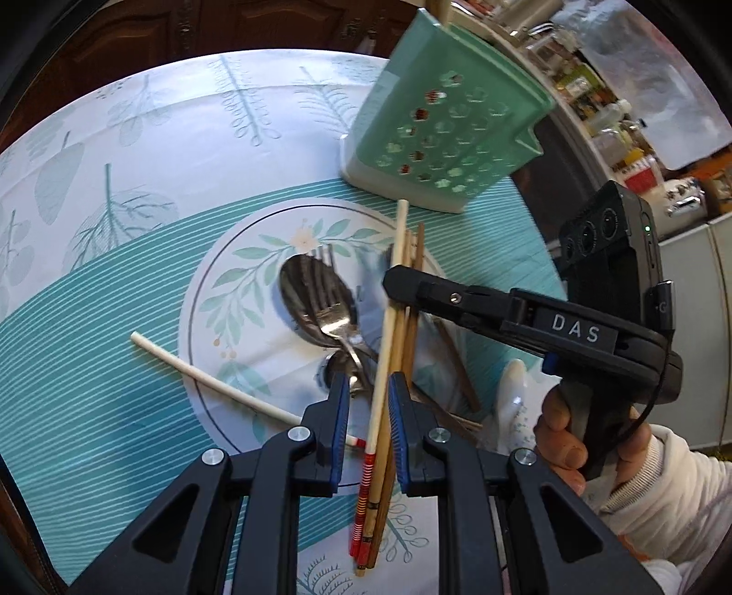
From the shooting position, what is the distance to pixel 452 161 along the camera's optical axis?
0.590 ft

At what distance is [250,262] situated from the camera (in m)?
0.165

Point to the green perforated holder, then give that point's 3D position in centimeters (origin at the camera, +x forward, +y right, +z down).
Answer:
[449,133], at (15.3, 5.4, -11.5)

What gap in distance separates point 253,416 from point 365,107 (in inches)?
8.59

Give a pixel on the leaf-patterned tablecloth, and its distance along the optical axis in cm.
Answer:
[137,284], 13.0 cm

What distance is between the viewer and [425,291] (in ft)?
0.485

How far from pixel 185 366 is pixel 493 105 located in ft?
0.767

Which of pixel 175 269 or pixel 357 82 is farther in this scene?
pixel 357 82

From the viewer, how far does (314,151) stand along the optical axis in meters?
0.204

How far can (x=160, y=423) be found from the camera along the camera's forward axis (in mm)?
119

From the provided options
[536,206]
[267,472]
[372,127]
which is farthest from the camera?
[536,206]

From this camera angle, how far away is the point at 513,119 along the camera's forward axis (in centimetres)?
13.1

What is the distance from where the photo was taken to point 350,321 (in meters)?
0.175

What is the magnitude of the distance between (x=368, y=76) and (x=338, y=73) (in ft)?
0.140

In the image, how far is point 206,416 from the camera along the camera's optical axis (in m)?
0.133

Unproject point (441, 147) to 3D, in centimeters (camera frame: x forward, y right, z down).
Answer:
(16.6, 5.2, -11.2)

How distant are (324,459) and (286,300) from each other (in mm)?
105

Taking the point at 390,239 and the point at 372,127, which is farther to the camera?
the point at 390,239

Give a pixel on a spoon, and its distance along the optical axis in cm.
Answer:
[311,298], 16.4 cm

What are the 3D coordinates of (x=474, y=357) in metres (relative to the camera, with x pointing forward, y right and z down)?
(0.222, 0.090, 0.039)
